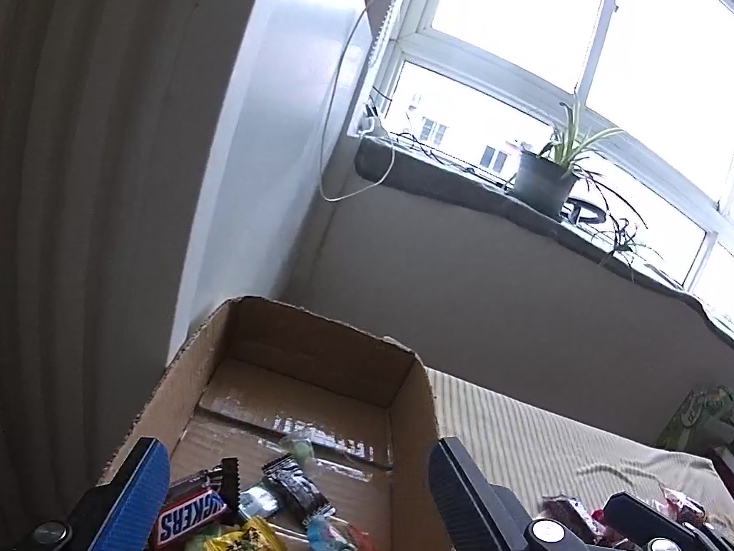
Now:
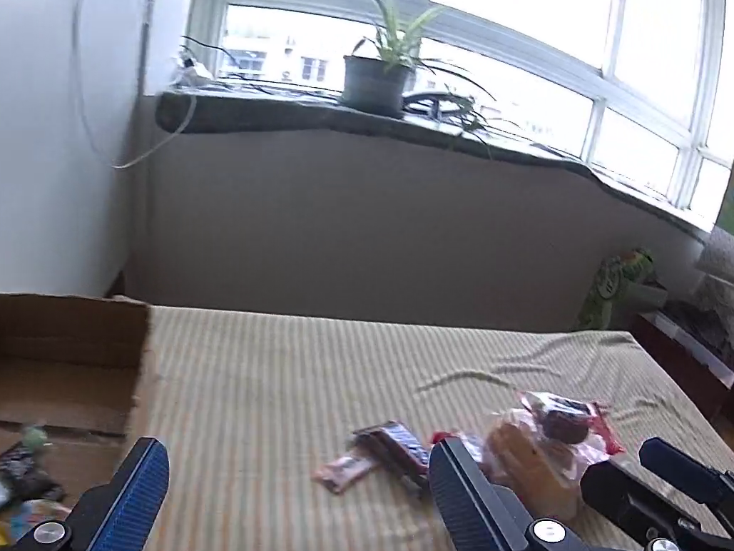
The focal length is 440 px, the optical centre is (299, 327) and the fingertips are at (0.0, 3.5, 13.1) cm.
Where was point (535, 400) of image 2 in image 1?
[671, 496]
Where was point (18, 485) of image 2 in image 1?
[290, 497]
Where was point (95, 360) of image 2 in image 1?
[336, 387]
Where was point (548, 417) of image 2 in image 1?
[681, 510]
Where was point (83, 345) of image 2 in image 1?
[332, 370]
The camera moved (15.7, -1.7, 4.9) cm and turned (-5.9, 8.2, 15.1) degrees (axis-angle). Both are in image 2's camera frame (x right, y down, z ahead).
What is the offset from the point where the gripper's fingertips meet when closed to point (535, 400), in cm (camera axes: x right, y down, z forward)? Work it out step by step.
Same point in image 1: (671, 496)
Lens distortion: too large to triangulate
Depth: about 28.3 cm
Right of the camera: about 17.1 cm
Down from the camera: about 5.3 cm
Offset = (right, down, depth) - fingertips = (17.1, 5.3, 28.3) - (0.0, 3.5, 13.1) = (17.1, 1.8, 15.2) cm
Would closing now pinch that exact spot? no
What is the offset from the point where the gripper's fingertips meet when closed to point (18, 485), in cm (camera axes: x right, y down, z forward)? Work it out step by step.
Same point in image 1: (290, 497)
Lens distortion: too large to triangulate
Depth: about 22.0 cm
Right of the camera: about -17.5 cm
Down from the camera: about 9.8 cm
Offset = (right, down, depth) - fingertips = (-17.5, 9.8, 22.0) - (0.0, 3.5, 13.1) = (-17.5, 6.3, 8.9) cm
Would closing now pinch that exact spot? no
